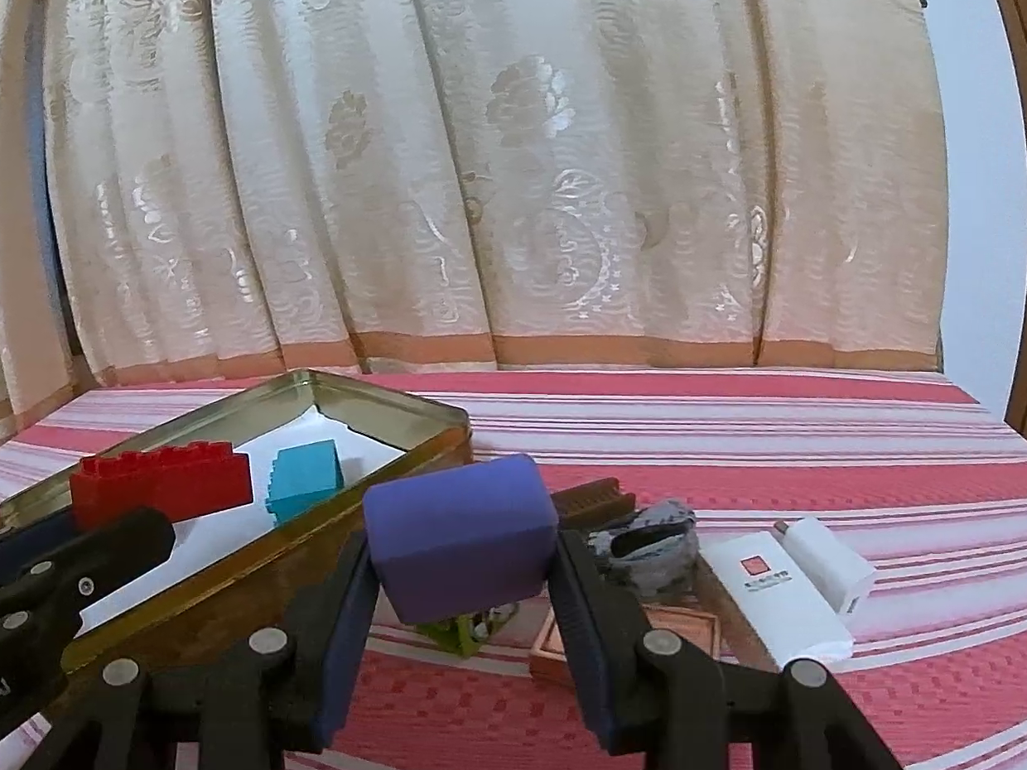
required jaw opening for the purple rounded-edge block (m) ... 0.038
